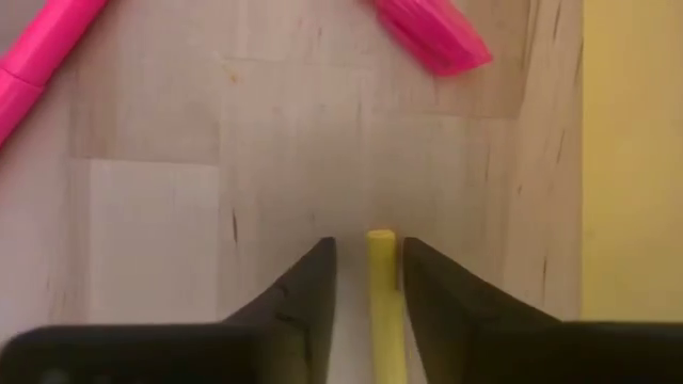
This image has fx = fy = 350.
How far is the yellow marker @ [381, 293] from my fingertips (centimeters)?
1.4cm
